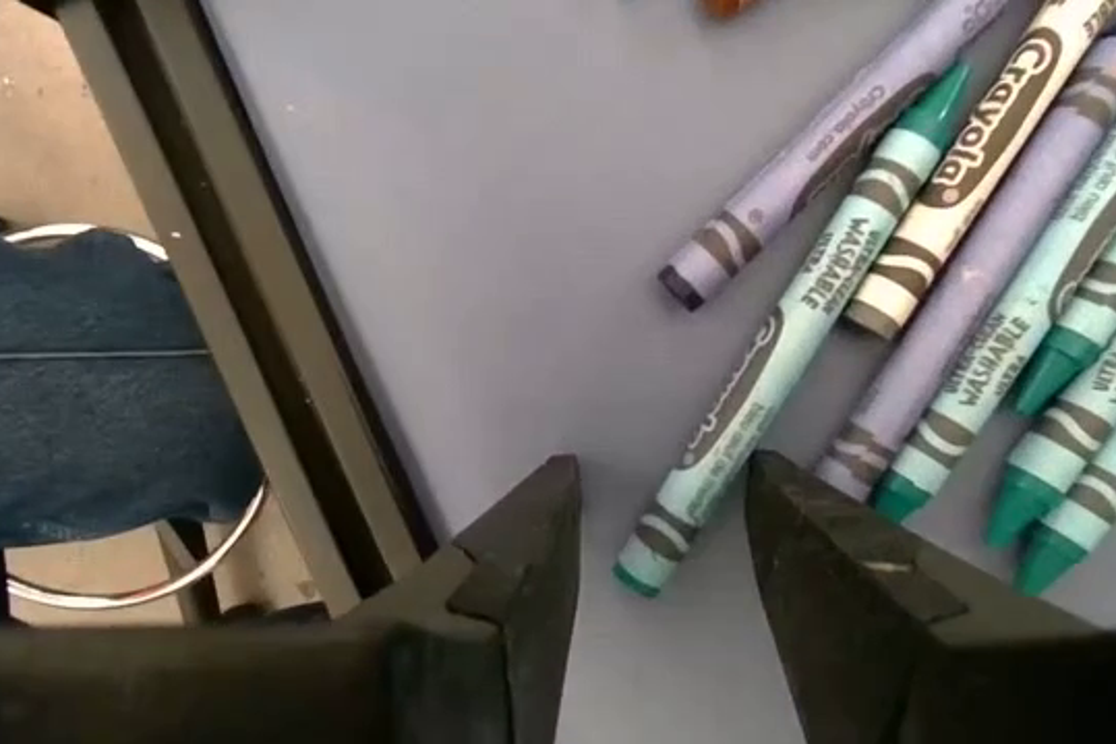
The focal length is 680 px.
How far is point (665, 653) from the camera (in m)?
0.112
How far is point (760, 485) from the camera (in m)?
0.097
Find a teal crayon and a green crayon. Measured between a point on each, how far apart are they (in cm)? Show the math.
Teal crayon: at (903, 162), depth ~ 9.6 cm
Green crayon: at (1059, 446), depth ~ 10.2 cm
Gap in the image plane ~ 4.9 cm
Depth gap = 10.2 - 9.6 = 0.6 cm
Straight-line distance = sqrt(gap in the image plane**2 + depth gap**2) = sqrt(4.9**2 + 0.6**2) = 4.9 cm
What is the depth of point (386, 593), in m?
0.063
